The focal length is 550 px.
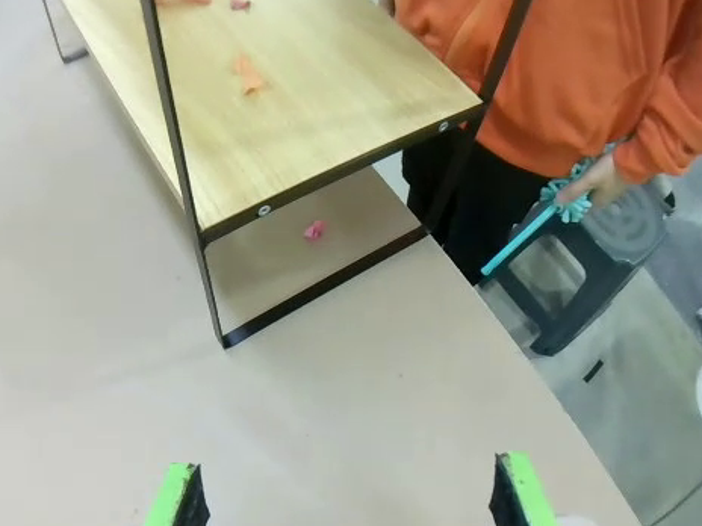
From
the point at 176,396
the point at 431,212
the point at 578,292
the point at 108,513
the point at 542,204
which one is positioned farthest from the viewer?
the point at 578,292

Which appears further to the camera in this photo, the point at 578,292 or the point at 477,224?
the point at 578,292

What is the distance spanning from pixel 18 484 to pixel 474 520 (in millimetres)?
346

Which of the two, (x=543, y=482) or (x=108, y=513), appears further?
(x=543, y=482)

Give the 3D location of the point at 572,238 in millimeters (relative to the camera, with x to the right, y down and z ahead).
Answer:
(476, -59, 1112)

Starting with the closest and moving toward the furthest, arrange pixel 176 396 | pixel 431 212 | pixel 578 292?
pixel 176 396 < pixel 431 212 < pixel 578 292

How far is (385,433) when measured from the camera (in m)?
0.394

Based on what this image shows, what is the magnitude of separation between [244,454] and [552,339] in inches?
44.51

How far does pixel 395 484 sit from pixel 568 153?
44.2cm

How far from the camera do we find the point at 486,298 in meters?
1.429

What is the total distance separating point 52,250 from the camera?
0.428 meters

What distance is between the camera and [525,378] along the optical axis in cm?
42.9

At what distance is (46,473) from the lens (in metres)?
0.341

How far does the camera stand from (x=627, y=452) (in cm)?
132.1

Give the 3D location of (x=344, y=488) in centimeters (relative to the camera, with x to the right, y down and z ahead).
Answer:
(-0.3, 16.2, 37.0)

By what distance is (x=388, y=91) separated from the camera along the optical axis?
1.107 ft

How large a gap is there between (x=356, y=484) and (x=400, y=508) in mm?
37

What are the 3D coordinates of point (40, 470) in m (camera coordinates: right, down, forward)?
(-0.232, 0.153, 0.341)

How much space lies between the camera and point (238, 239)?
0.455m

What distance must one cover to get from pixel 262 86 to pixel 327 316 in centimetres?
18.9

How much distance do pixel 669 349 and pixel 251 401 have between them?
1.542 metres

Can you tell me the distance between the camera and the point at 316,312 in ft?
1.420

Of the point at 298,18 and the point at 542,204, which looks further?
the point at 542,204
